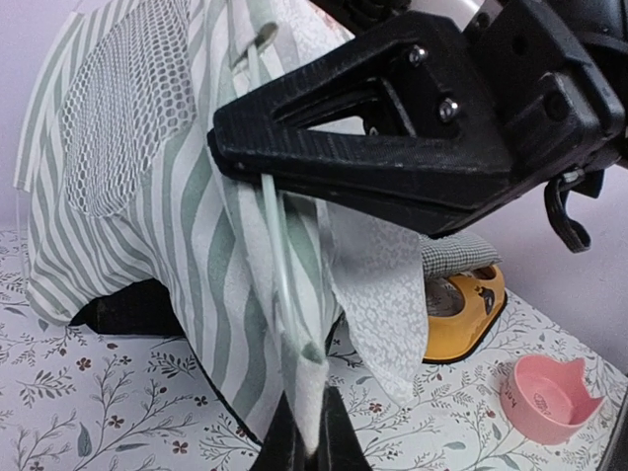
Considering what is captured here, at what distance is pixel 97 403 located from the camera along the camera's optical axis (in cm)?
23.7

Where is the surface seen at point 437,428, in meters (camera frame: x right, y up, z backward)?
(0.128, -0.198, -0.292)

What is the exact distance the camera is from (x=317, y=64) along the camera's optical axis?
0.274ft

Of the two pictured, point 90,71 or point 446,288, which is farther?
point 446,288

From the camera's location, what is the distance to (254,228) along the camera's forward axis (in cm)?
8.5

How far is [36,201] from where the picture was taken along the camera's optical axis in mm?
221

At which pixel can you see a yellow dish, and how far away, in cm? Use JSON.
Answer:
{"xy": [466, 314], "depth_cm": 42.4}

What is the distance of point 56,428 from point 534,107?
1.193 ft

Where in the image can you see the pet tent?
(145, 245)

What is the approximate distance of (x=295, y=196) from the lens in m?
0.091

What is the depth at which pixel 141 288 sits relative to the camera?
32.2cm

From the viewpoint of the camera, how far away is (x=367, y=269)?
0.146m

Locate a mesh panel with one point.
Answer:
(125, 107)

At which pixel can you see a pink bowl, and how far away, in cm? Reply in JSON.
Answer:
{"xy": [545, 393], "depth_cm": 33.4}

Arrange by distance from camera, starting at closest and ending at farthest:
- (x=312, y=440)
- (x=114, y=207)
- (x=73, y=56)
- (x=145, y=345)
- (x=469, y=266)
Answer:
(x=312, y=440) → (x=114, y=207) → (x=73, y=56) → (x=145, y=345) → (x=469, y=266)

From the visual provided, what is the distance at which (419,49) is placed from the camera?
8.3 centimetres

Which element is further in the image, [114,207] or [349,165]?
[114,207]

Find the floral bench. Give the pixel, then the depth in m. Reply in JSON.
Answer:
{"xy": [86, 413], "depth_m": 0.223}

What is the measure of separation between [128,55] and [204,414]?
0.293 m

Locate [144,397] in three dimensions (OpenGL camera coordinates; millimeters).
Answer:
(-157, -151, -261)

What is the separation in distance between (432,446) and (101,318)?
368mm

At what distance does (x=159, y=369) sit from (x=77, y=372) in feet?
0.286
